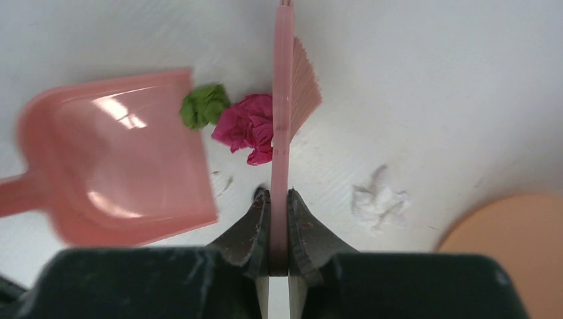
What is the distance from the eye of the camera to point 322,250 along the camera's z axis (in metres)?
0.073

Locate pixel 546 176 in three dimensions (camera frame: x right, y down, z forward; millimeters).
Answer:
(290, 17, 309)

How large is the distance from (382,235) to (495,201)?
0.432 ft

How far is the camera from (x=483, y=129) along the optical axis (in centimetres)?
28.3

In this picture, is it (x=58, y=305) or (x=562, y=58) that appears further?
(x=562, y=58)

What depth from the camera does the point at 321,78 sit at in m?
0.251

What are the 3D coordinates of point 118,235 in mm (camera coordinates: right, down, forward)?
(-157, 72, 276)

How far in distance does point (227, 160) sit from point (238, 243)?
0.196 metres

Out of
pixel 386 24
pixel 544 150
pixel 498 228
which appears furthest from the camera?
pixel 498 228

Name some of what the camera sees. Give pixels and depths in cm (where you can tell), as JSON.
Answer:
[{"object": "paper scraps", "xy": [247, 129], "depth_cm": 24.5}, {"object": "brush", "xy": [295, 80]}]

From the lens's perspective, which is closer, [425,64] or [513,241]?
[425,64]

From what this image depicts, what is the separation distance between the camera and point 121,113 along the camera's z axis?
24.7 centimetres

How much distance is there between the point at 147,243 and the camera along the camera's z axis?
0.282 meters

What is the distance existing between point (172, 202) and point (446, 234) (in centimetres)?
30.0

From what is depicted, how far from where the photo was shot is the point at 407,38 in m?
0.246

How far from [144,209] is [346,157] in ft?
0.667

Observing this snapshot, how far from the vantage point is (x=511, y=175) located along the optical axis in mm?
304

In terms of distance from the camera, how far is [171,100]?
24.7 centimetres
